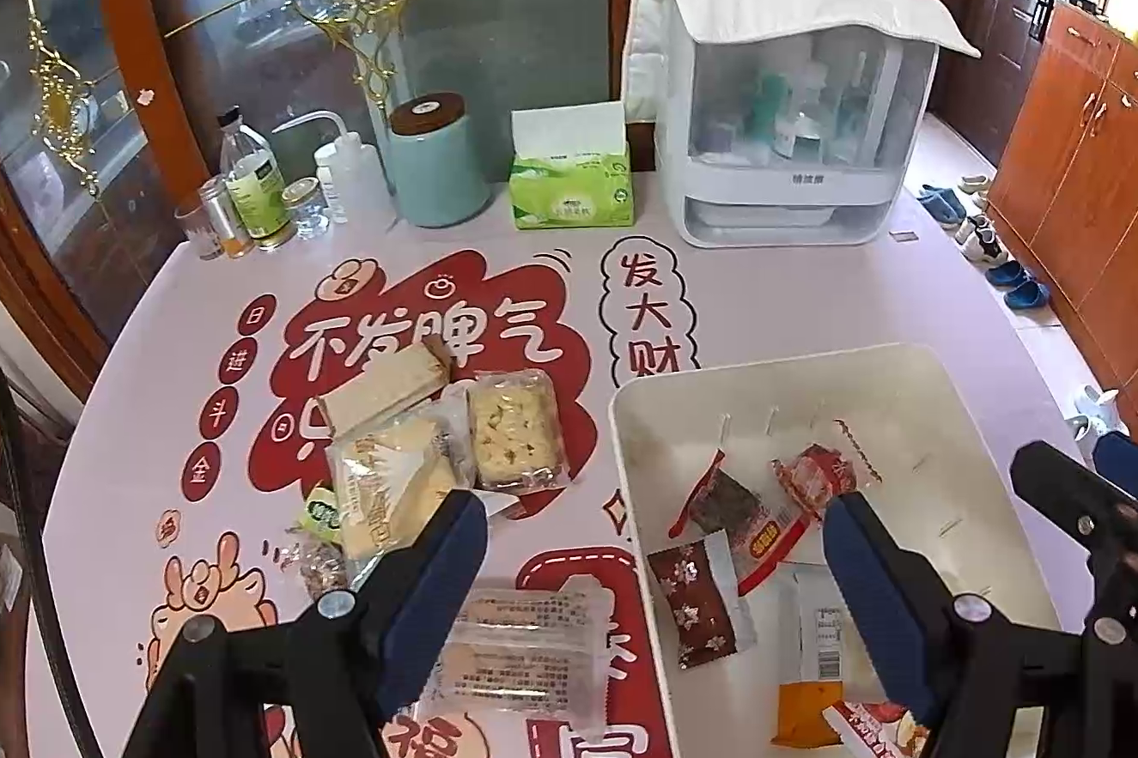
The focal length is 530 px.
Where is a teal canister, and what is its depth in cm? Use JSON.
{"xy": [438, 162], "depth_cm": 50.6}
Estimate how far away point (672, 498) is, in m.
0.37
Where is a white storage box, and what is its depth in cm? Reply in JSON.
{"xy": [781, 124], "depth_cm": 44.6}
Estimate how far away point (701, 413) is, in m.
0.37
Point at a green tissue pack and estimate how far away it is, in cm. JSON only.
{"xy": [571, 184], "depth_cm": 52.5}
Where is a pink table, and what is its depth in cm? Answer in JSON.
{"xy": [515, 287], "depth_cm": 50.8}
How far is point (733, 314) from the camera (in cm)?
49.1
